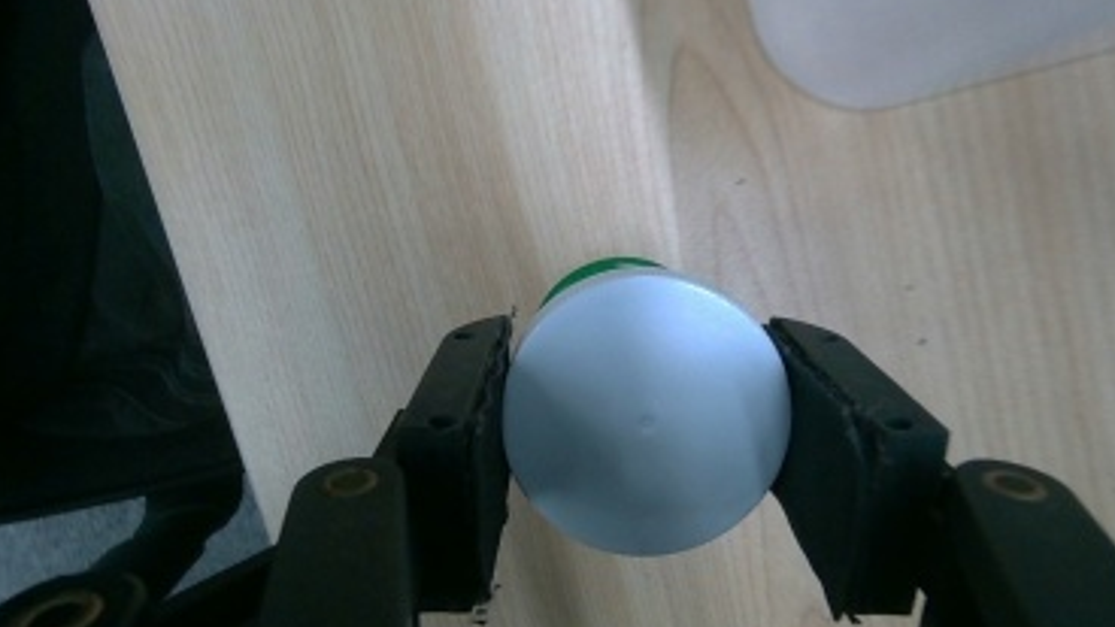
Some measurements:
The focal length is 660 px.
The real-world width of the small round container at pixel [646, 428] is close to 4cm.
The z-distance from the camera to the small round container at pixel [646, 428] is 8cm.
